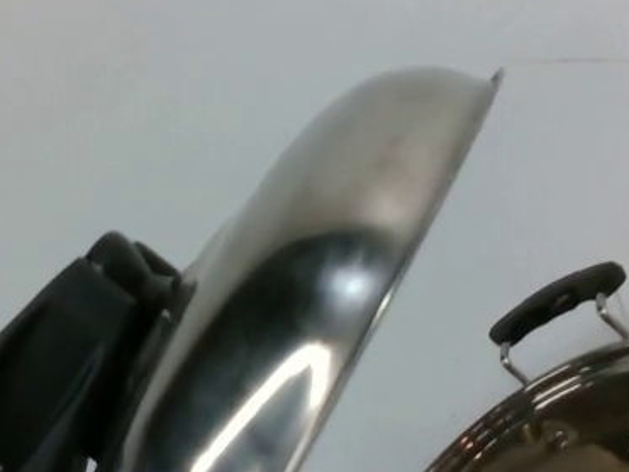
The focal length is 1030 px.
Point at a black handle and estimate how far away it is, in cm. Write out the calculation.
Position in the image: (599, 279)
Edges: (491, 335), (620, 268)
Apparent size = sqrt((620 - 491)^2 + (335 - 268)^2) = 145 px
True size ≈ 7.4 cm
Depth = focal length * true size / apparent size = 1030 * 7.4 / 145 = 52.6 cm
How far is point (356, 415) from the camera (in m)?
0.773
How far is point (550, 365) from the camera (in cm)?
66.4
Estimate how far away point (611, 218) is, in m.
0.604
